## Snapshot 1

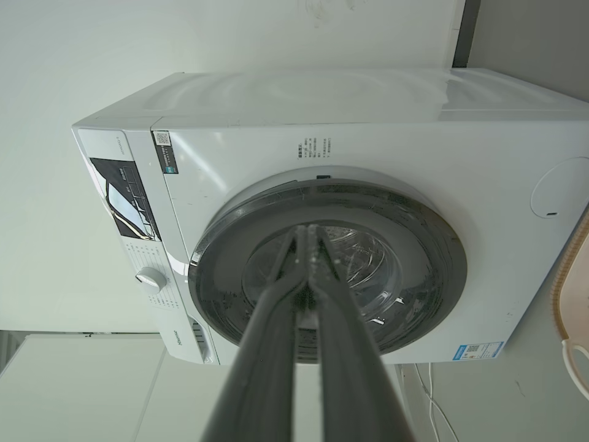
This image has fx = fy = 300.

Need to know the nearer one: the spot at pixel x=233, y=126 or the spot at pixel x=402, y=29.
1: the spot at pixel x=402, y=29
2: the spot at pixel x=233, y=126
2
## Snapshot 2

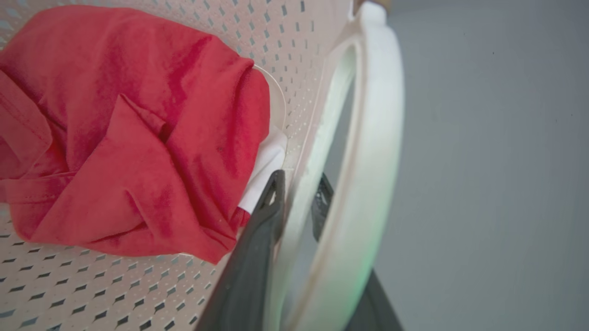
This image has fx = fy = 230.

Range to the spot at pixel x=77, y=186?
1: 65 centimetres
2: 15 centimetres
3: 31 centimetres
2
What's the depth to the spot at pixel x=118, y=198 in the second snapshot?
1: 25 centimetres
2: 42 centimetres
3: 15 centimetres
3
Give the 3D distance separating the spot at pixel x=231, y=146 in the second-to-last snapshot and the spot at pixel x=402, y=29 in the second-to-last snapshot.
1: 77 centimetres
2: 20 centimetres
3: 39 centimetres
1
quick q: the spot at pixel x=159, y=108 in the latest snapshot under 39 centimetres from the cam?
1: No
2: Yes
2
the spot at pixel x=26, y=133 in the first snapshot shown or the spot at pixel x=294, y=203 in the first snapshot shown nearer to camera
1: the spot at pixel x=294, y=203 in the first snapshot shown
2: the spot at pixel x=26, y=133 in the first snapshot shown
1
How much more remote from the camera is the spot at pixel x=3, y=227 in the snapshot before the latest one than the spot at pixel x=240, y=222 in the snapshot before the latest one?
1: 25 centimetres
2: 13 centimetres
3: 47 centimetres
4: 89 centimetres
4
